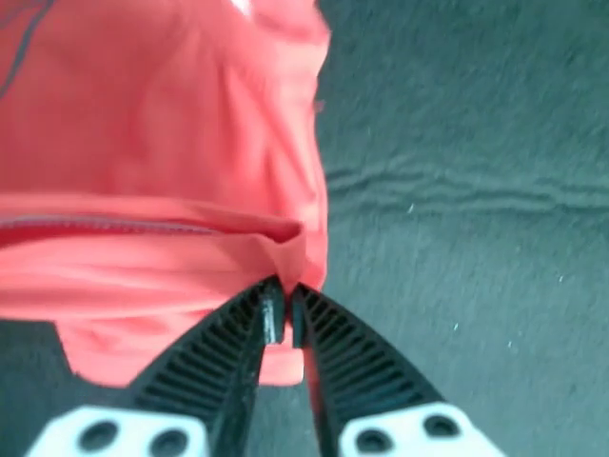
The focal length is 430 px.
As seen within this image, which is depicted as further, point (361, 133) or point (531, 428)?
point (531, 428)

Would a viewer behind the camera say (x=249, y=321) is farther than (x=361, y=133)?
No

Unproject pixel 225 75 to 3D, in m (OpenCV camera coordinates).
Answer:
(-0.029, -0.058, 0.171)

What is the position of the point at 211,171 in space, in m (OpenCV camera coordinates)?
(-0.035, -0.020, 0.174)

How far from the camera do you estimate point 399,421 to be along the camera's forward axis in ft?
0.251

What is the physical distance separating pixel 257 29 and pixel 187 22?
0.028 meters

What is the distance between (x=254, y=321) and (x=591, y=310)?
19.7 cm

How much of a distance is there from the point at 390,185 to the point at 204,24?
0.103m

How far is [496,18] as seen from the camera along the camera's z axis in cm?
18.0

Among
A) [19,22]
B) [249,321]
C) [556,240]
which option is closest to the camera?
[249,321]

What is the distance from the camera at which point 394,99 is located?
187 millimetres

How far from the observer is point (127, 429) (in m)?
0.073

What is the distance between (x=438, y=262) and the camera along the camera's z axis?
0.210 metres

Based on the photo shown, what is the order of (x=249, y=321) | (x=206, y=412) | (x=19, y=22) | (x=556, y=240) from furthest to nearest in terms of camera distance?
(x=556, y=240) > (x=19, y=22) > (x=249, y=321) > (x=206, y=412)

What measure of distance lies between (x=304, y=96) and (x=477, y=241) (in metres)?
0.108

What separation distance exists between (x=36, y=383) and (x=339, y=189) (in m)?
0.179

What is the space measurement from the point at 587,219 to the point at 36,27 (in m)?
0.253

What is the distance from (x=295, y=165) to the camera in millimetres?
172

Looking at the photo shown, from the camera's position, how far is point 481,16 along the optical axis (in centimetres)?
17.9

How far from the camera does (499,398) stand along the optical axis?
0.234m

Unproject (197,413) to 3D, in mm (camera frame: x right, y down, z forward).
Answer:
(-19, 36, 81)

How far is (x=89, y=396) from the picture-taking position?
221 mm

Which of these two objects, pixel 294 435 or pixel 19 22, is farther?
pixel 294 435
